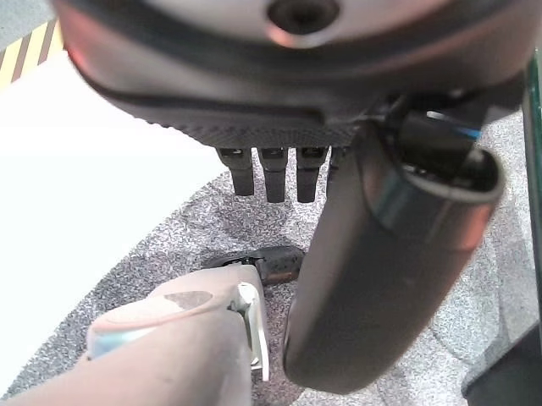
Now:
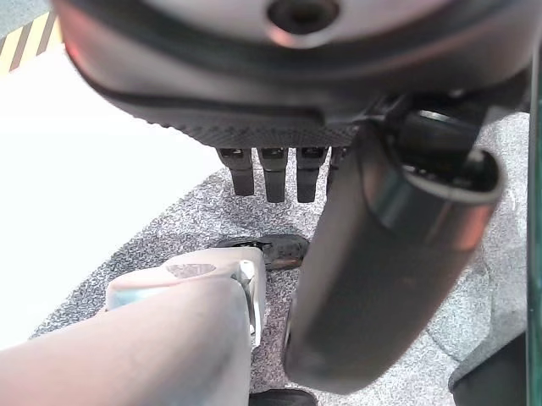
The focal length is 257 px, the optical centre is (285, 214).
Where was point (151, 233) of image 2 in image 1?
[138, 256]
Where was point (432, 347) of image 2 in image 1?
[441, 352]
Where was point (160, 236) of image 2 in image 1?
[148, 258]
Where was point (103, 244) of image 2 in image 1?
[89, 272]
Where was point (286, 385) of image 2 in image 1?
[290, 404]
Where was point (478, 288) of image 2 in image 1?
[483, 286]
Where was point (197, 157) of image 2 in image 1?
[182, 173]
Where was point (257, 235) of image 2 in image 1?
[249, 249]
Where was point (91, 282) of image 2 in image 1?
[79, 312]
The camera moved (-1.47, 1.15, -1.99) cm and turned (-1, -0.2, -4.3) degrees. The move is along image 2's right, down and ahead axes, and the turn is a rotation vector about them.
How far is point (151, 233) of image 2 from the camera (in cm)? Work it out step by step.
In image 1: (138, 256)
Lens distortion: small
With the camera's turn undone = (138, 256) rotated by (1, 0.2, 4.3) degrees = (137, 240)
Parallax in x = 137 - 151 = -14 px
Pixels from centre = 137 - 285 = -148 px
Depth = (focal length * move right - pixels from centre * move ahead) / parallax = (257 * (-1.47) - (-148) * (-1.99)) / (-14) = (-377.79 - 294.52) / (-14) = -672.31 / (-14) = 48.0 cm
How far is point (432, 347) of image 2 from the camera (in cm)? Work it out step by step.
In image 1: (441, 352)
Lens distortion: small
With the camera's turn undone = (441, 352) rotated by (1, 0.2, 4.3) degrees = (430, 358)
Parallax in y = 358 - 347 = 11 px
Pixels from centre = 358 - 214 = 144 px
Depth = (focal length * move down - pixels from centre * move ahead) / parallax = (257 * 1.15 - 144 * (-1.99)) / 11 = (295.55 - (-286.56)) / 11 = 582.11 / 11 = 52.9 cm
